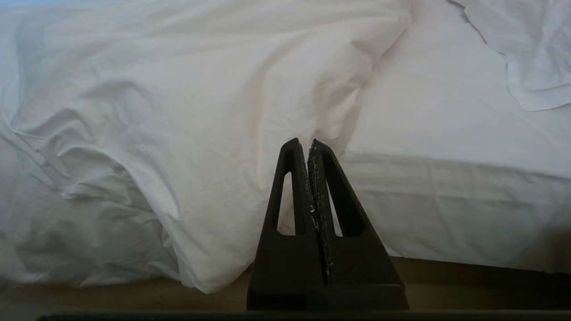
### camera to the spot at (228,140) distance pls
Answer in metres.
0.335 metres

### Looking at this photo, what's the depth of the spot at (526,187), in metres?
0.398 metres

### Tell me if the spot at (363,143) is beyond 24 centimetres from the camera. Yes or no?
Yes

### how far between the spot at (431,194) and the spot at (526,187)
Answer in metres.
0.130 metres

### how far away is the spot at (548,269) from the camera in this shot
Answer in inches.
19.1 inches

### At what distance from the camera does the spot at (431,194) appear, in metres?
0.409 metres

